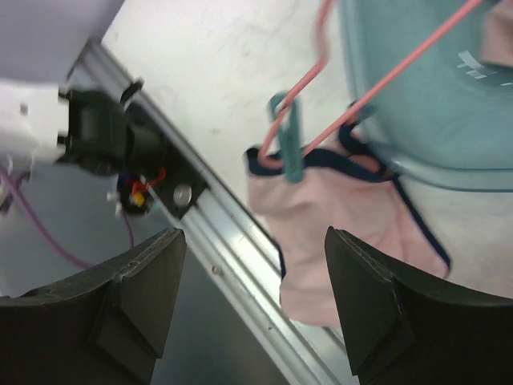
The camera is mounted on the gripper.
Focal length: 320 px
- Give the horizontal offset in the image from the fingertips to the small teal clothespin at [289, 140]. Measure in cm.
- It comes to 2.4 cm to the right.
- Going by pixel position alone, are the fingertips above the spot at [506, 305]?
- Yes.
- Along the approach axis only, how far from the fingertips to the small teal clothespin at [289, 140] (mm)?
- Looks like 66 mm.
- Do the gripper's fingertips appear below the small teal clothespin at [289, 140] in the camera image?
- Yes.
